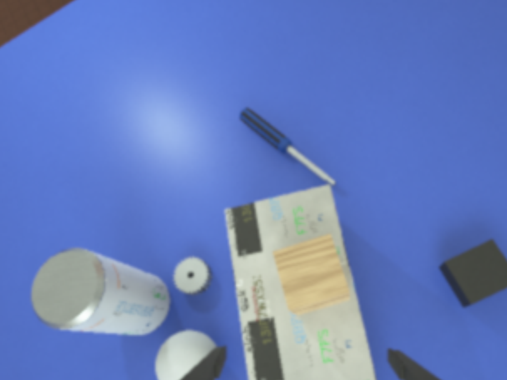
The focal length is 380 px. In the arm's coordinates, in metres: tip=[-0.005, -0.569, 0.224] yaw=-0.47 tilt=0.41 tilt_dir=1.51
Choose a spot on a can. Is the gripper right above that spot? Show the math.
Can: pixel (97, 295)
Where the gripper would land: (327, 351)
Error right in the image ≈ -0.176 m
Error up in the image ≈ 0.040 m
Image right, in the arm's axes = (cos(yaw), sin(yaw)) = (cos(-0.47), sin(-0.47)) = (0.892, -0.453)
Image up, in the arm's axes = (-sin(yaw), cos(yaw)) = (0.453, 0.892)
Move = error right · image right + error up · image up = -0.176 · (0.892, -0.453) + 0.040 · (0.453, 0.892) = (-0.139, 0.115) m
Goal = tip + move = (-0.005, -0.569) + (-0.139, 0.115) = (-0.144, -0.454) m
Length of the move = √((-0.139)² + 0.115²) = 0.180 m
Lined up (within 0.02 m)? 0.180 ≥ 0.02, so no
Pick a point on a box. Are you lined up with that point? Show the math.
Box: pixel (305, 349)
Where the gripper would land: (327, 351)
Error right in the image ≈ -0.017 m
Error up in the image ≈ 0.002 m
Image right, in the arm's axes = (cos(yaw), sin(yaw)) = (cos(-0.47), sin(-0.47)) = (0.892, -0.453)
Image up, in the arm's axes = (-sin(yaw), cos(yaw)) = (0.453, 0.892)
Move = error right · image right + error up · image up = -0.017 · (0.892, -0.453) + 0.002 · (0.453, 0.892) = (-0.014, 0.009) m
Goal = tip + move = (-0.005, -0.569) + (-0.014, 0.009) = (-0.019, -0.560) m
Length of the move = √((-0.014)² + 0.009²) = 0.017 m
Lined up (within 0.02 m)? 0.017 < 0.02, so yes
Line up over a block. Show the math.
Block: pixel (479, 273)
Where the gripper would land: (327, 351)
Error right in the image ≈ 0.134 m
Error up in the image ≈ 0.069 m
Image right, in the arm's axes = (cos(yaw), sin(yaw)) = (cos(-0.47), sin(-0.47)) = (0.892, -0.453)
Image up, in the arm's axes = (-sin(yaw), cos(yaw)) = (0.453, 0.892)
Move = error right · image right + error up · image up = 0.134 · (0.892, -0.453) + 0.069 · (0.453, 0.892) = (0.151, 0.001) m
Goal = tip + move = (-0.005, -0.569) + (0.151, 0.001) = (0.146, -0.568) m
Length of the move = √(0.151² + 0.001²) = 0.151 m
Already lined up (within 0.02 m)? 0.151 ≥ 0.02, so no
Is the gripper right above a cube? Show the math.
Cube: pixel (312, 275)
Where the gripper would land: (327, 351)
Error right in the image ≈ -0.007 m
Error up in the image ≈ 0.051 m
Image right, in the arm's axes = (cos(yaw), sin(yaw)) = (cos(-0.47), sin(-0.47)) = (0.892, -0.453)
Image up, in the arm's axes = (-sin(yaw), cos(yaw)) = (0.453, 0.892)
Move = error right · image right + error up · image up = -0.007 · (0.892, -0.453) + 0.051 · (0.453, 0.892) = (0.017, 0.049) m
Goal = tip + move = (-0.005, -0.569) + (0.017, 0.049) = (0.012, -0.520) m
Length of the move = √(0.017² + 0.049²) = 0.052 m
Lined up (within 0.02 m)? 0.052 ≥ 0.02, so no
